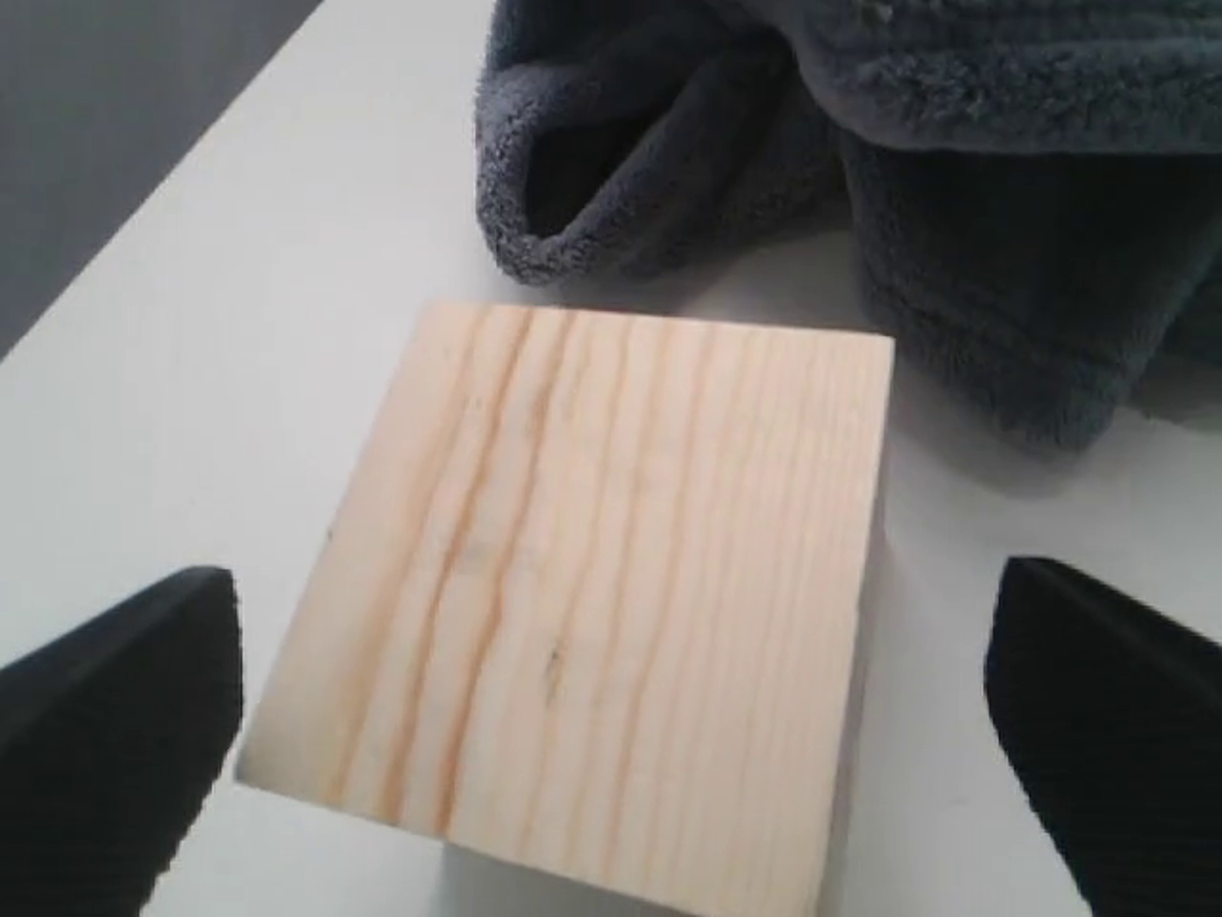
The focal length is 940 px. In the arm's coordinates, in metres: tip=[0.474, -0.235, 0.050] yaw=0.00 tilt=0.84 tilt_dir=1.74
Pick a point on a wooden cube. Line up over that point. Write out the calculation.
Wooden cube: pixel (611, 575)
Going straight down, the gripper lands at: (623, 669)
Error right in the image ≈ -0.002 m
Error up in the image ≈ 0.013 m
Image right, in the arm's axes = (cos(yaw), sin(yaw)) = (cos(0.00), sin(0.00)) = (1.000, 0.000)
Image up, in the arm's axes = (-sin(yaw), cos(yaw)) = (0.000, 1.000)
Move = error right * image right + error up * image up = -0.002 * (1.000, 0.000) + 0.013 * (0.000, 1.000) = (-0.002, 0.013) m
Goal = tip + move = (0.474, -0.235) + (-0.002, 0.013) = (0.472, -0.222) m
Distance to move = sqrt((-0.002)^2 + 0.013^2) = 0.013 m
Lined up before the move (within 0.02 m)? 0.013 < 0.02, so yes
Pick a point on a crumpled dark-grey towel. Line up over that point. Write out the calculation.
Crumpled dark-grey towel: pixel (896, 174)
Going straight down, the gripper lands at: (623, 669)
Error right in the image ≈ 0.052 m
Error up in the image ≈ 0.108 m
Image right, in the arm's axes = (cos(yaw), sin(yaw)) = (cos(0.00), sin(0.00)) = (1.000, 0.000)
Image up, in the arm's axes = (-sin(yaw), cos(yaw)) = (0.000, 1.000)
Move = error right * image right + error up * image up = 0.052 * (1.000, 0.000) + 0.108 * (0.000, 1.000) = (0.052, 0.108) m
Goal = tip + move = (0.474, -0.235) + (0.052, 0.108) = (0.526, -0.127) m
Distance to move = sqrt(0.052^2 + 0.108^2) = 0.120 m
Lined up before the move (within 0.02 m)? 0.120 >= 0.02, so no
